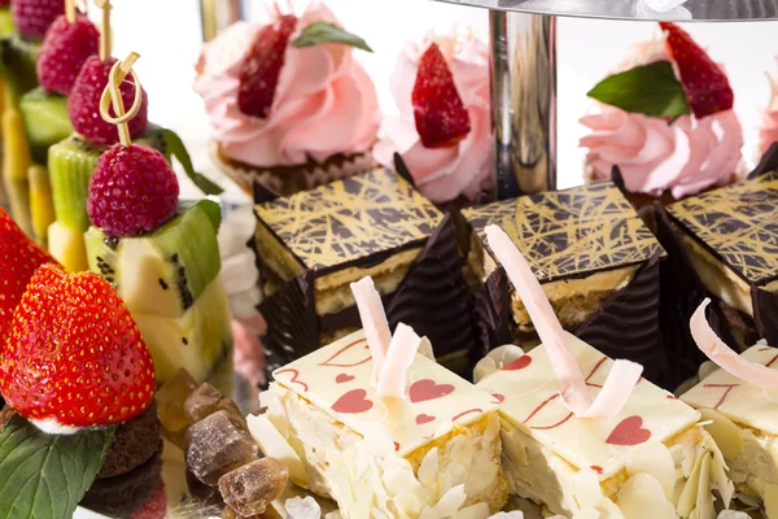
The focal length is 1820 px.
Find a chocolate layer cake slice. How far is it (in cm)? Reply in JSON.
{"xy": [355, 252], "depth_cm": 48.9}
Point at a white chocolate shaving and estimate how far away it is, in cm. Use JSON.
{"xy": [558, 339], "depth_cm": 43.0}
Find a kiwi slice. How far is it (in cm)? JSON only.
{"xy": [161, 261], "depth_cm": 48.3}
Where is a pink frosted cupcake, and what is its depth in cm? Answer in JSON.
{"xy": [665, 122], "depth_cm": 54.2}
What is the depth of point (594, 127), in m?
0.550
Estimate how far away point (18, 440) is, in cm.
45.7
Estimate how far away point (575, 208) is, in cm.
49.6
